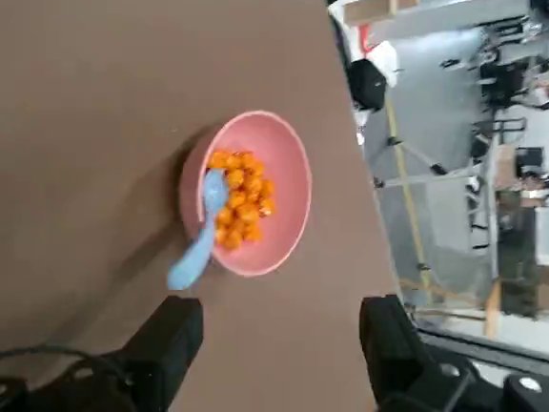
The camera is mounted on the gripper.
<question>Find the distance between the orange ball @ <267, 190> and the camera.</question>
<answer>Around 35 centimetres.</answer>
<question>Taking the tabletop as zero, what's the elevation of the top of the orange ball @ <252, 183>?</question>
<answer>Around 3 centimetres.</answer>
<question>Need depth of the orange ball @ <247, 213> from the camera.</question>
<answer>Around 33 centimetres.</answer>
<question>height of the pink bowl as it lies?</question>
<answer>Around 6 centimetres.</answer>
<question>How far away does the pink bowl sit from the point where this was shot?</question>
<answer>Around 33 centimetres.</answer>
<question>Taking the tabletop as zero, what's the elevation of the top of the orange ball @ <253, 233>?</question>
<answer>Around 3 centimetres.</answer>
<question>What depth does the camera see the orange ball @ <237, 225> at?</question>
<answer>Around 32 centimetres.</answer>
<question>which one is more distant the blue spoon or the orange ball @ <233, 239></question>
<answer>The orange ball.</answer>
